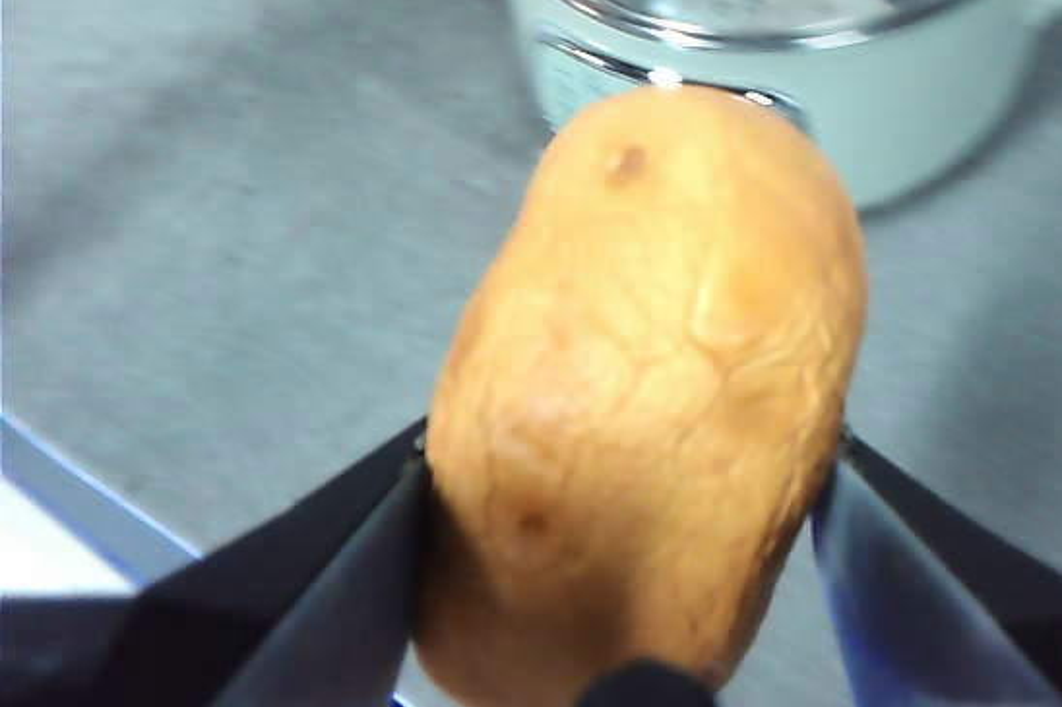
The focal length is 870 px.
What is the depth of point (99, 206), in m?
0.471
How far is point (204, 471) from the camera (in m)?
0.392
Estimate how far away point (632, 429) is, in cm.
9.4
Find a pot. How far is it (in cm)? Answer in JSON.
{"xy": [911, 80], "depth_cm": 32.4}
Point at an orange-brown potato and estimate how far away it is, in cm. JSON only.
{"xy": [650, 392], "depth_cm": 9.5}
